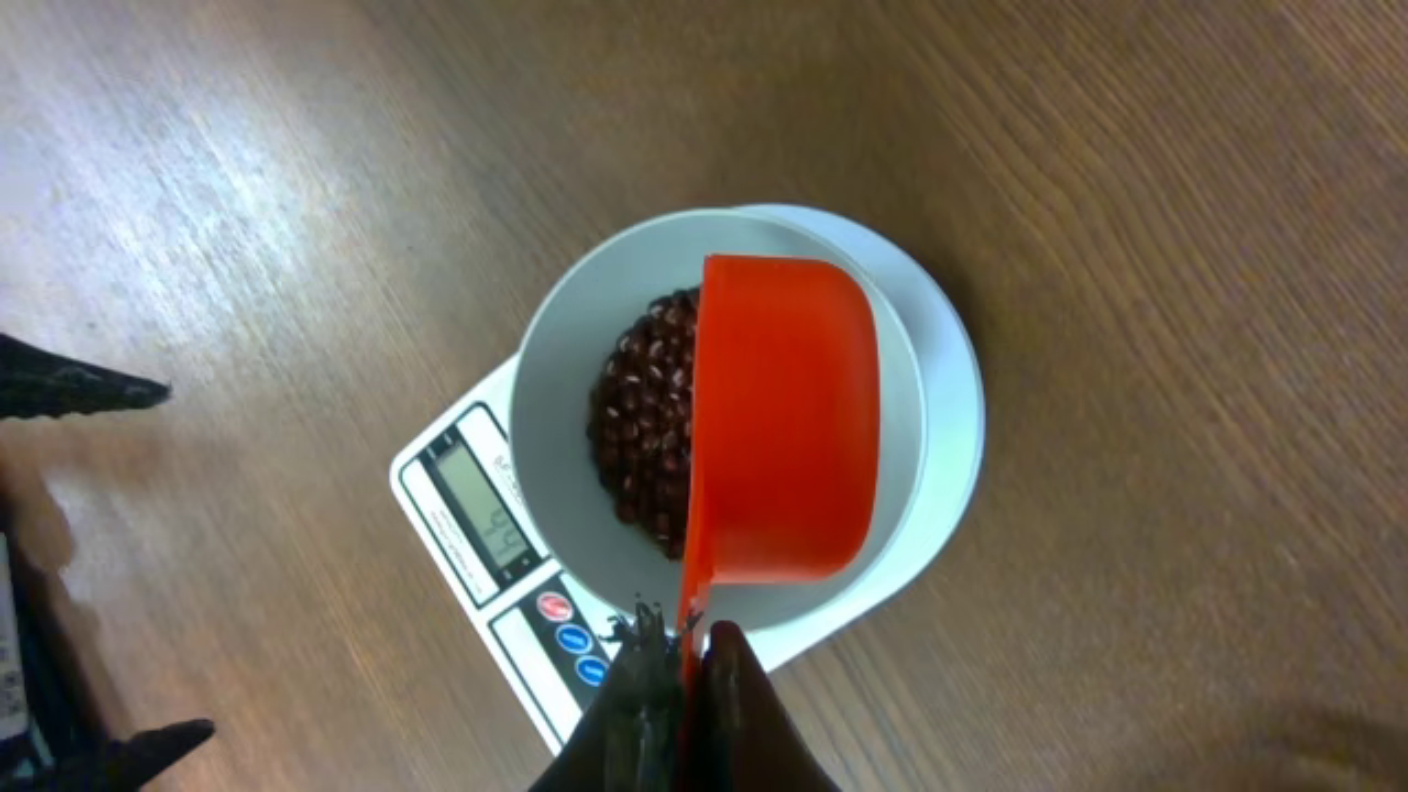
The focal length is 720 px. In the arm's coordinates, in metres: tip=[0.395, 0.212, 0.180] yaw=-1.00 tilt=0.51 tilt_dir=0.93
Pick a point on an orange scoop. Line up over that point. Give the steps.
Orange scoop: pixel (784, 463)
Where the gripper would land: (793, 505)
Offset right in the image ≈ 0.012 m
Offset up in the image ≈ 0.026 m
Image right, in the arm's axes = (cos(yaw), sin(yaw)) = (cos(-1.00), sin(-1.00)) = (0.540, -0.841)
Image up, in the arm's axes = (-sin(yaw), cos(yaw)) = (0.841, 0.540)
Move = offset right * image right + offset up * image up = 0.012 * (0.540, -0.841) + 0.026 * (0.841, 0.540) = (0.028, 0.004) m
New position = tip + move = (0.395, 0.212) + (0.028, 0.004) = (0.423, 0.216) m
Length of the move = sqrt(0.028^2 + 0.004^2) = 0.028 m
Already lined up (within 0.02 m)? 0.028 >= 0.02, so no
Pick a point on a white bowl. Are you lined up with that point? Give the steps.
White bowl: pixel (643, 265)
Where the gripper would land: (793, 505)
Offset right in the image ≈ -0.042 m
Offset up in the image ≈ 0.081 m
Image right, in the arm's axes = (cos(yaw), sin(yaw)) = (cos(-1.00), sin(-1.00)) = (0.540, -0.841)
Image up, in the arm's axes = (-sin(yaw), cos(yaw)) = (0.841, 0.540)
Move = offset right * image right + offset up * image up = -0.042 * (0.540, -0.841) + 0.081 * (0.841, 0.540) = (0.045, 0.079) m
New position = tip + move = (0.395, 0.212) + (0.045, 0.079) = (0.440, 0.291) m
Length of the move = sqrt(0.045^2 + 0.079^2) = 0.091 m
Lined up (within 0.02 m)? 0.091 >= 0.02, so no
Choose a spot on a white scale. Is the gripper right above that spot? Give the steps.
White scale: pixel (535, 614)
Where the gripper would land: (793, 505)
Offset right in the image ≈ -0.101 m
Offset up in the image ≈ -0.044 m
Image right, in the arm's axes = (cos(yaw), sin(yaw)) = (cos(-1.00), sin(-1.00)) = (0.540, -0.841)
Image up, in the arm's axes = (-sin(yaw), cos(yaw)) = (0.841, 0.540)
Move = offset right * image right + offset up * image up = -0.101 * (0.540, -0.841) + (-0.044) * (0.841, 0.540) = (-0.092, 0.061) m
New position = tip + move = (0.395, 0.212) + (-0.092, 0.061) = (0.303, 0.273) m
Length of the move = sqrt((-0.092)^2 + 0.061^2) = 0.110 m
Lined up (within 0.02 m)? 0.110 >= 0.02, so no
